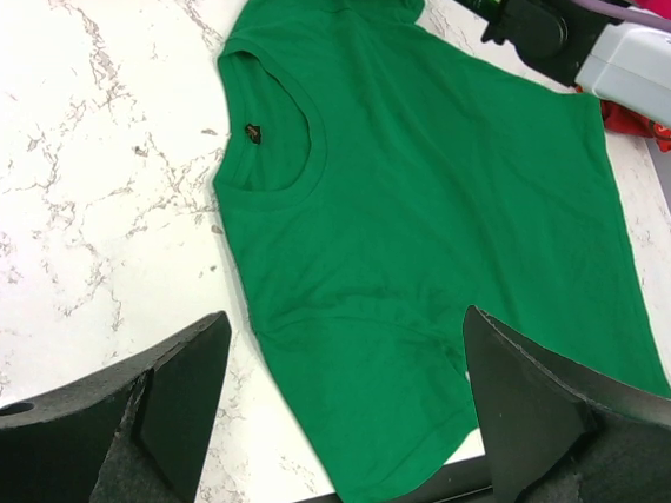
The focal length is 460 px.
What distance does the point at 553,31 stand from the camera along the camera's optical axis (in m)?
0.35

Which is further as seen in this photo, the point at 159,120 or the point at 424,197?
the point at 424,197

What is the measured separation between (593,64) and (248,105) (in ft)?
0.95

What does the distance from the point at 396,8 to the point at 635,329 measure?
521 mm

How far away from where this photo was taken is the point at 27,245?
319 mm

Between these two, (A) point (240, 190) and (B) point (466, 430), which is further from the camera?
(B) point (466, 430)

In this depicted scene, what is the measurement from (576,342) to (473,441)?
0.671 ft

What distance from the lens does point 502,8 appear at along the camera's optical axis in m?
0.38

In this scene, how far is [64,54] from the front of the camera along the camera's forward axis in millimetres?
374

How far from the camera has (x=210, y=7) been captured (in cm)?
45.4

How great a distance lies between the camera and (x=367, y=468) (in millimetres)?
374

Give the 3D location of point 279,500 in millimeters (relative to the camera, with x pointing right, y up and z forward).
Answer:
(-42, -185, 338)

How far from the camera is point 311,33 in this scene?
49.3 cm

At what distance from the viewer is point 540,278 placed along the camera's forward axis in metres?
0.54

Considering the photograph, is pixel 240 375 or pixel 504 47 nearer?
pixel 240 375

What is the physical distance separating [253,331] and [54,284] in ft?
0.47

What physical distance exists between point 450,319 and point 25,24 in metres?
0.44

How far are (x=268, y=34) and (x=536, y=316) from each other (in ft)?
1.37

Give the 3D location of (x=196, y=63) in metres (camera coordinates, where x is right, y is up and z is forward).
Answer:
(-0.127, 0.171, 0.426)

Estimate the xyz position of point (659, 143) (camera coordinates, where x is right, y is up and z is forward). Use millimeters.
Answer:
(528, 176, 732)

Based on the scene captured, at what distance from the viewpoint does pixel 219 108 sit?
1.382 ft

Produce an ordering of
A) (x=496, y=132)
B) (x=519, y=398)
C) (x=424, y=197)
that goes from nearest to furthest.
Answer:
(x=519, y=398) → (x=424, y=197) → (x=496, y=132)

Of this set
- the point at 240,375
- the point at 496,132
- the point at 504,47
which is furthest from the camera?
the point at 504,47
